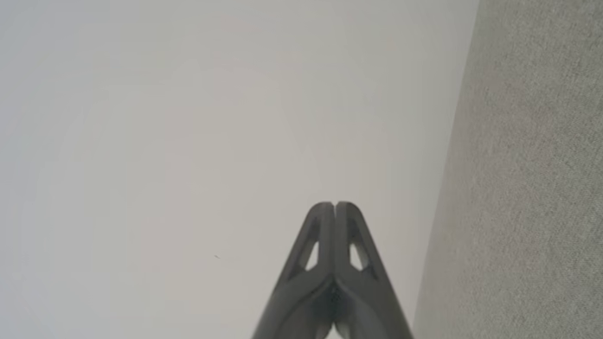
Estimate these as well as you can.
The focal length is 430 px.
### Is the surface at (x=287, y=163) nearer to the camera than the surface at (x=171, y=297), or the other way round?
The surface at (x=287, y=163).

### As seen in the photo, which lies farther from the camera: the surface at (x=528, y=227) or the surface at (x=283, y=101)?
The surface at (x=283, y=101).

### Given 30 cm, is the surface at (x=304, y=117) nearer the camera than that? (yes/no)
No.

